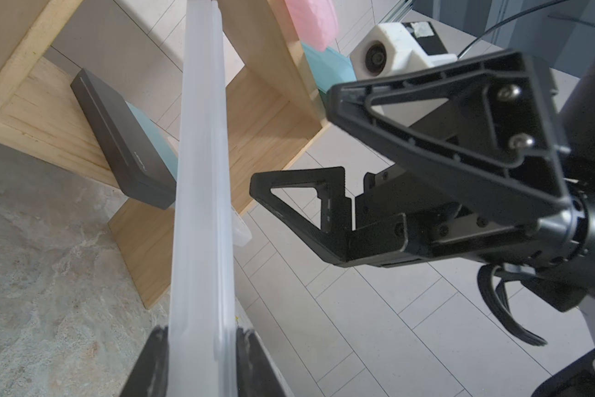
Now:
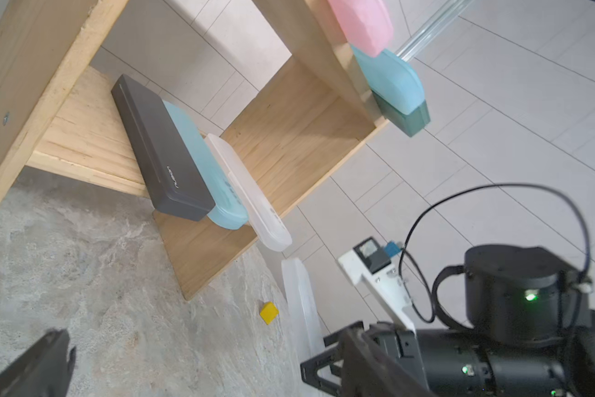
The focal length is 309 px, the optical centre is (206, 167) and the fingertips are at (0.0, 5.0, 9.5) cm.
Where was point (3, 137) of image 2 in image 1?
out of view
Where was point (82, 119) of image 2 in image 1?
[43, 103]
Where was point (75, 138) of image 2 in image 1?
[37, 118]
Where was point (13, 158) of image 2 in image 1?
out of view
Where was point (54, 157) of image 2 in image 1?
[18, 131]
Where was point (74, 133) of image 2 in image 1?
[36, 114]
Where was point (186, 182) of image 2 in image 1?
[152, 167]
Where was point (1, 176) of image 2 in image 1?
out of view
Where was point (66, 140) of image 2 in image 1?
[28, 118]
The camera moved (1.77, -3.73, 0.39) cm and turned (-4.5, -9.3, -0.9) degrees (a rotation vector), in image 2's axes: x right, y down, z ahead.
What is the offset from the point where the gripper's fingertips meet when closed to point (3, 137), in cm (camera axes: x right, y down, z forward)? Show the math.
Match in image 1: out of view, so can't triangulate
Estimated depth ~ 22.9 cm
Right of the camera = (x - centre x) * depth / focal length = (3 - 206) * 22.9 / 309 = -15.0 cm
Down from the camera = (y - centre y) * depth / focal length = (137 - 167) * 22.9 / 309 = -2.2 cm
From the fingertips = (right, down, depth) - fingertips = (-15.0, -2.2, 22.9) - (0.0, 5.0, 9.5) = (-15.0, -7.2, 13.4) cm
Between the fingers? no
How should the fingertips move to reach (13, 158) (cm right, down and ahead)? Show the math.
Match in image 1: out of view, so can't triangulate
Estimated depth ~ 21.6 cm
Right of the camera = (x - centre x) * depth / focal length = (13 - 206) * 21.6 / 309 = -13.5 cm
Down from the camera = (y - centre y) * depth / focal length = (158 - 167) * 21.6 / 309 = -0.6 cm
From the fingertips = (right, down, depth) - fingertips = (-13.5, -0.6, 21.6) - (0.0, 5.0, 9.5) = (-13.5, -5.6, 12.1) cm
Between the fingers? no
